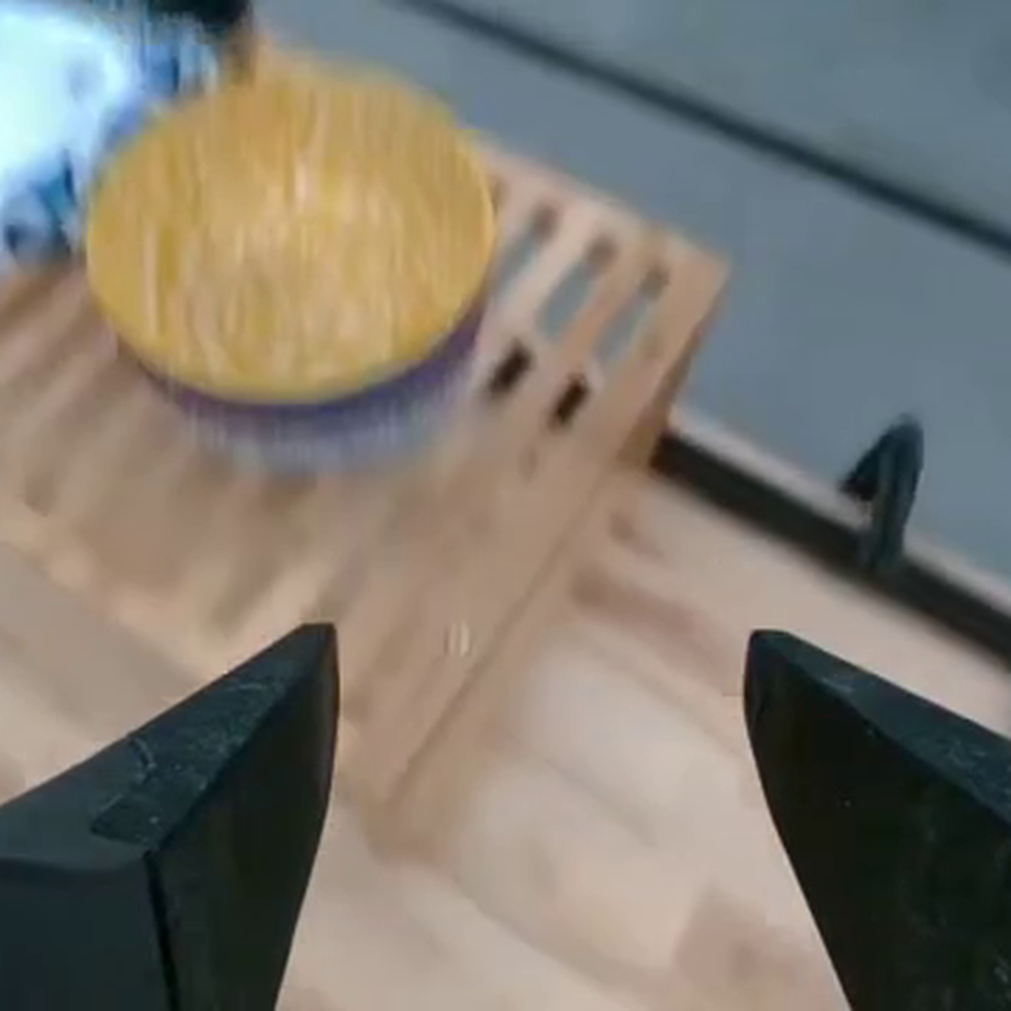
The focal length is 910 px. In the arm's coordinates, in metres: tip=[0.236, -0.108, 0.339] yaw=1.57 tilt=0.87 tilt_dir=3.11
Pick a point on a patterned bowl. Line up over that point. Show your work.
Patterned bowl: at (293, 214)
Spot straight below the gripper: (461, 923)
Gap right in the image ≈ -0.060 m
Gap up in the image ≈ 0.176 m
Image right, in the arm's axes = (cos(yaw), sin(yaw)) = (cos(1.57), sin(1.57)) = (0.001, 1.000)
Image up, in the arm's axes = (-sin(yaw), cos(yaw)) = (-1.000, 0.001)
Move = gap right * image right + gap up * image up = -0.060 * (0.001, 1.000) + 0.176 * (-1.000, 0.001) = (-0.176, -0.060) m
Target = tip + move = (0.236, -0.108) + (-0.176, -0.060) = (0.060, -0.168) m
Distance to move = sqrt((-0.176)^2 + (-0.060)^2) = 0.186 m
Lined up to begin with (within 0.02 m)? 0.186 >= 0.02, so no
